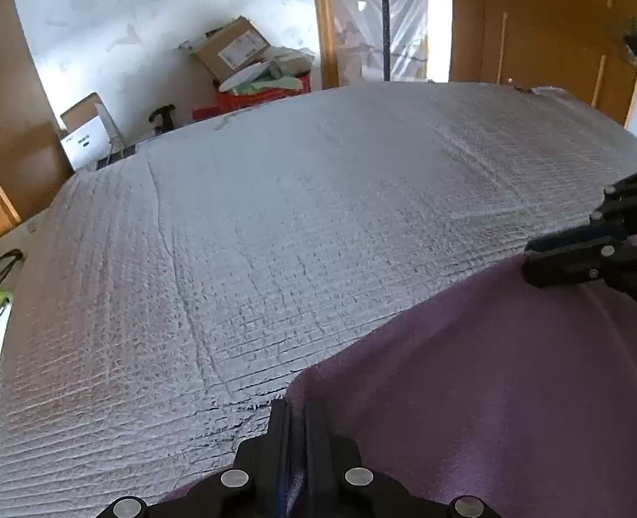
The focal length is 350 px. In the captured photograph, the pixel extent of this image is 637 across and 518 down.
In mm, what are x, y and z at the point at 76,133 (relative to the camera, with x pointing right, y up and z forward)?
(-732, 430, 844)

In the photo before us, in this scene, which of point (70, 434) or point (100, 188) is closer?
point (70, 434)

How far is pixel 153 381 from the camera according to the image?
13.3 centimetres

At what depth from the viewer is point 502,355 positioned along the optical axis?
12.6cm

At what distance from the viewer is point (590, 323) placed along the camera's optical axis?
0.434ft

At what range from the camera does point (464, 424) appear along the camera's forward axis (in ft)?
0.35

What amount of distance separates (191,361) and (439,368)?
0.10 metres

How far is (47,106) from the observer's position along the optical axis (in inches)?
31.31

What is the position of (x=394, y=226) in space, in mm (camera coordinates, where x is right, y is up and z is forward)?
(43, 19, 194)

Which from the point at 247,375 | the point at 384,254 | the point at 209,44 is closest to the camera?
the point at 247,375

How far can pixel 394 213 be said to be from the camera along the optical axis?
20.3 centimetres

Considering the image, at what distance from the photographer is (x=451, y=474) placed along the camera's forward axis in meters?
0.09

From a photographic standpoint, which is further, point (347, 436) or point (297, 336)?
point (297, 336)

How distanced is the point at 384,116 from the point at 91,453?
0.34 meters

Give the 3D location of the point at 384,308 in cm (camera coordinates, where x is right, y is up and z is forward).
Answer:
(3.0, -2.2, 15.3)

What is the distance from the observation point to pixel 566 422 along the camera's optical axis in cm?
10.1

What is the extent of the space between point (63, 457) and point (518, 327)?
214mm

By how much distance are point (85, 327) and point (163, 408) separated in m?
0.08

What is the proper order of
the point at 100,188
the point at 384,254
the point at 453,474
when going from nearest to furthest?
the point at 453,474
the point at 384,254
the point at 100,188

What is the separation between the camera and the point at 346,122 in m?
0.31

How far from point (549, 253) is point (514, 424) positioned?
0.09 m

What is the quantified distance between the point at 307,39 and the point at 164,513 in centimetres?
132.5

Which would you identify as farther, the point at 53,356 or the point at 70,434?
the point at 53,356
